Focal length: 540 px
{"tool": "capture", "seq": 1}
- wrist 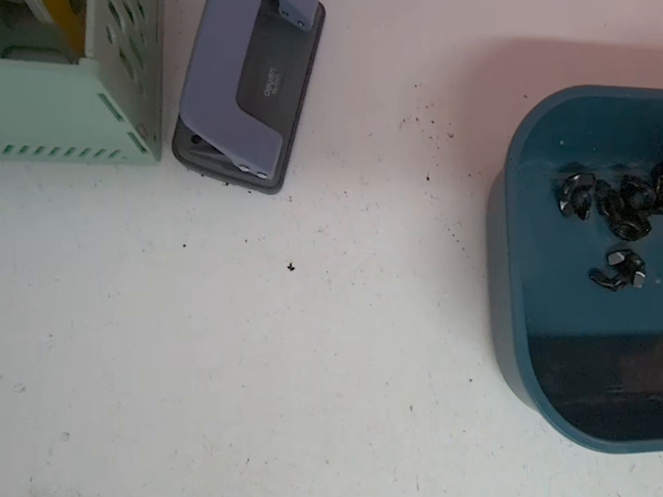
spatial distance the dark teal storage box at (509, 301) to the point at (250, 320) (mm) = 132
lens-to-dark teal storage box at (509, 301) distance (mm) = 237
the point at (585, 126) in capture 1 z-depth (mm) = 276
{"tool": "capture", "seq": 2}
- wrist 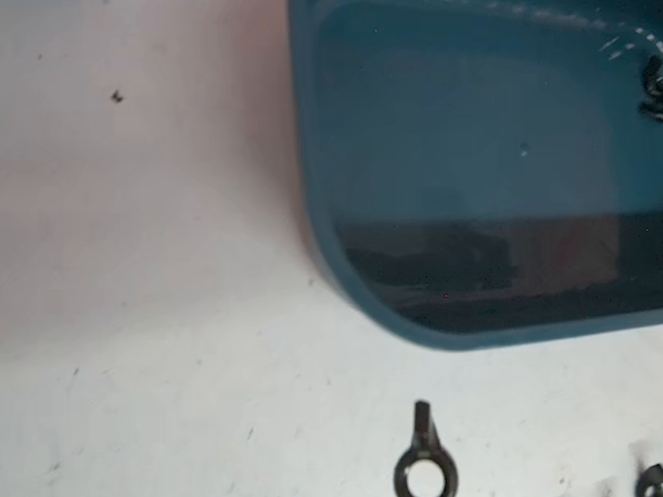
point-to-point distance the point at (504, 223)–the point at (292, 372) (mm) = 116
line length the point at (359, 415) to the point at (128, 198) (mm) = 116
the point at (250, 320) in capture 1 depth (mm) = 286
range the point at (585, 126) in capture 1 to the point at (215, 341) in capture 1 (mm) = 222
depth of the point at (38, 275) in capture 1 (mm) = 285
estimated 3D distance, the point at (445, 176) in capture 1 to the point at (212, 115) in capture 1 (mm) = 130
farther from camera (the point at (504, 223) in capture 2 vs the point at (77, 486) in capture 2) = point at (504, 223) in capture 2
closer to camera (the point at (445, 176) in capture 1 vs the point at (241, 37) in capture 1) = point at (241, 37) in capture 1
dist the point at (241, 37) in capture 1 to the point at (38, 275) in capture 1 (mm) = 144
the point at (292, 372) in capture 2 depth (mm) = 215
